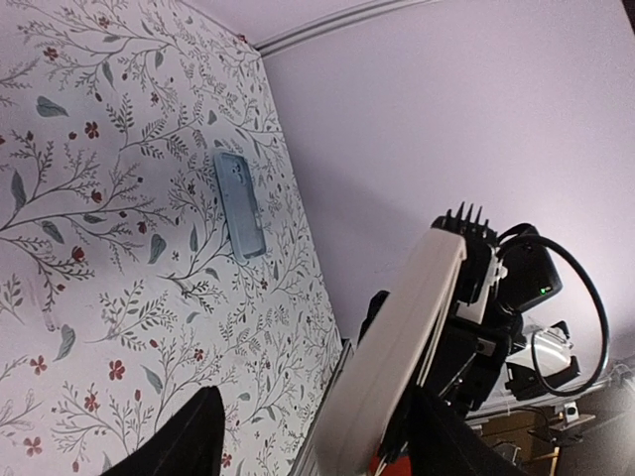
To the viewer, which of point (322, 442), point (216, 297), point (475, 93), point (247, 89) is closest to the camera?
point (322, 442)

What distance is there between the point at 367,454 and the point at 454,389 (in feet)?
0.53

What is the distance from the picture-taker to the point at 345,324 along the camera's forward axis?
2.635ft

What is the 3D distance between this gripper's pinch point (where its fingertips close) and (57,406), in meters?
0.19

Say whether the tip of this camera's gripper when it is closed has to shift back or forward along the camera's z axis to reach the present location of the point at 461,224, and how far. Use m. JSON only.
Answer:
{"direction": "forward", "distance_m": 0.064}

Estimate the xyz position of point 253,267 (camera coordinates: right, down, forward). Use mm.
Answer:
(-85, 47, 467)

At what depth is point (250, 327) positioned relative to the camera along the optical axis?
41.7 cm

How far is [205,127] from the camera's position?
16.55 inches

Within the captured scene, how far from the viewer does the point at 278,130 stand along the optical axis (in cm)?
67.5

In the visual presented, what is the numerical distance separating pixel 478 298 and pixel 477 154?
1.870 ft

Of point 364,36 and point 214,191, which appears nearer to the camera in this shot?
point 214,191

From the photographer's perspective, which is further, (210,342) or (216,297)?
(216,297)

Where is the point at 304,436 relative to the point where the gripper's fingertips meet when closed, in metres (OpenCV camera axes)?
(-0.017, 0.270, 0.376)

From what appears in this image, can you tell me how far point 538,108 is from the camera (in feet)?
1.93

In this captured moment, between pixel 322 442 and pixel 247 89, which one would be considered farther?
pixel 247 89

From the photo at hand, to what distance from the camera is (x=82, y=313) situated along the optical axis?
0.667 feet

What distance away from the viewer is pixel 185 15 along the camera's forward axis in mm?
407

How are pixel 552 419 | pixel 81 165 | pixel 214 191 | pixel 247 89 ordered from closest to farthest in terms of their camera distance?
pixel 81 165 < pixel 214 191 < pixel 247 89 < pixel 552 419

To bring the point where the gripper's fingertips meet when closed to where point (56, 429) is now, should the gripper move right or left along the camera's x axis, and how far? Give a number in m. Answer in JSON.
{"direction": "left", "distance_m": 0.170}

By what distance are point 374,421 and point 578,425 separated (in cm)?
95.9

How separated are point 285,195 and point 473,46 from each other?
1.709 ft

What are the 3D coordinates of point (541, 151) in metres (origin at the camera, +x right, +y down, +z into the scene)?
(0.491, -0.178, 0.607)

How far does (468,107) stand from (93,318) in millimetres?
726

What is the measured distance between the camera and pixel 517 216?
0.65m

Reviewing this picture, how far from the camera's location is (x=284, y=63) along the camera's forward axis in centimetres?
71.3

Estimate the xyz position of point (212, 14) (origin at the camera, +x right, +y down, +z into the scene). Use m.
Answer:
(-0.181, -0.389, 0.496)

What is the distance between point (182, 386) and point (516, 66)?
0.81 m
